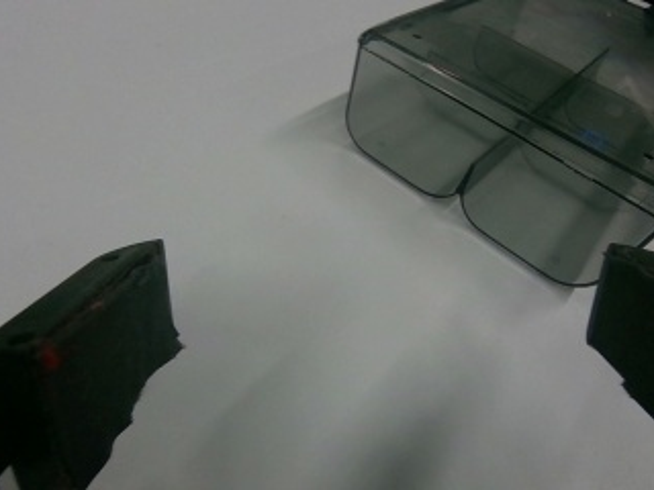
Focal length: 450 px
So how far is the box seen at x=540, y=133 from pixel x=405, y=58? Looks like 5.5 centimetres.
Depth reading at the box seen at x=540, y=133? Somewhere near 14.2 centimetres.
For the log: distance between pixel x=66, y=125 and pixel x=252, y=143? It's about 7.5 centimetres.
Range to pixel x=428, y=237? The depth is 17.3 centimetres.
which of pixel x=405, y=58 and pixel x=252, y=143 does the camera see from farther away Looks like pixel x=252, y=143.
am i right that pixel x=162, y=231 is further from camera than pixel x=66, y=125 No.
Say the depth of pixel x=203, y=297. It's 14.2 centimetres away.
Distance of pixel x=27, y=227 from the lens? About 14.8 centimetres from the camera.
